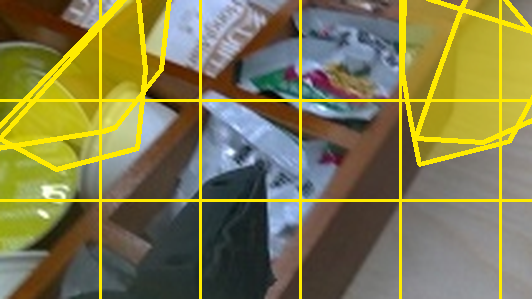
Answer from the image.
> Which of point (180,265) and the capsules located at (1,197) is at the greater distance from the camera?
The capsules located at (1,197)
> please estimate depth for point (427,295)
193 mm
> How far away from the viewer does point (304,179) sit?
182 mm
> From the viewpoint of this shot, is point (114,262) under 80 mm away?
No
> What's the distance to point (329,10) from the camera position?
225 mm
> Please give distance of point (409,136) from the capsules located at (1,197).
147 mm
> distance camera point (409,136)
197 mm
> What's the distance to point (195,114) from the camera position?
202 mm
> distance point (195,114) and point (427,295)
106 mm
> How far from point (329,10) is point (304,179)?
80 mm
